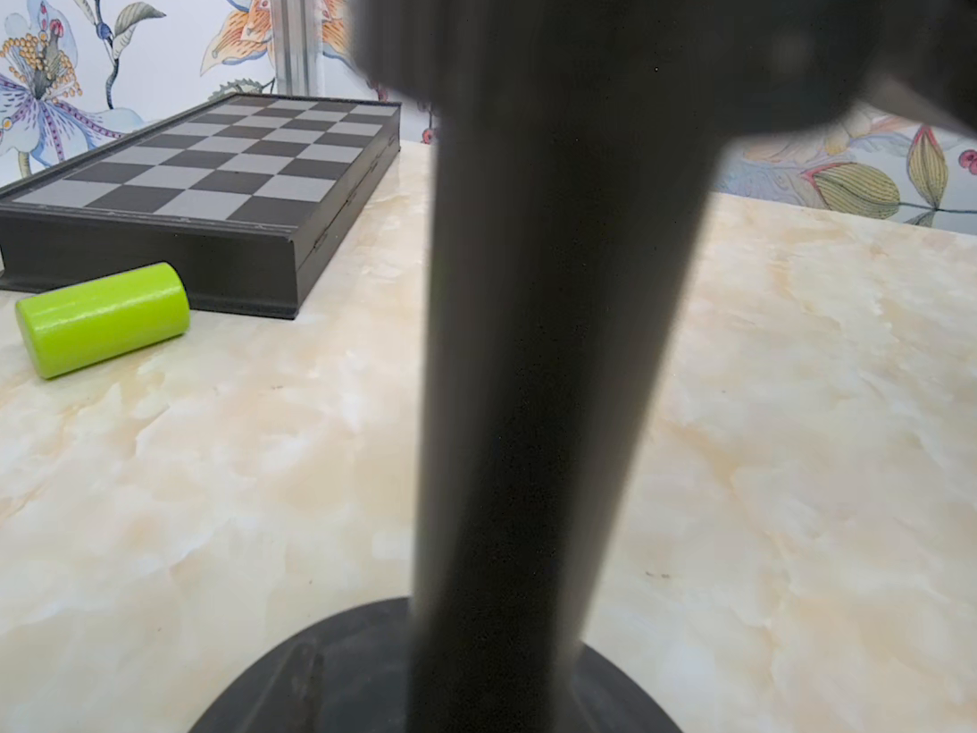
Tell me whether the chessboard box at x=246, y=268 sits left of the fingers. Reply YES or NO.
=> YES
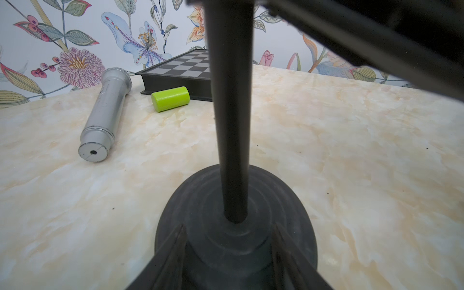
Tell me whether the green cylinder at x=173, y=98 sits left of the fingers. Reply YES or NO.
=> YES
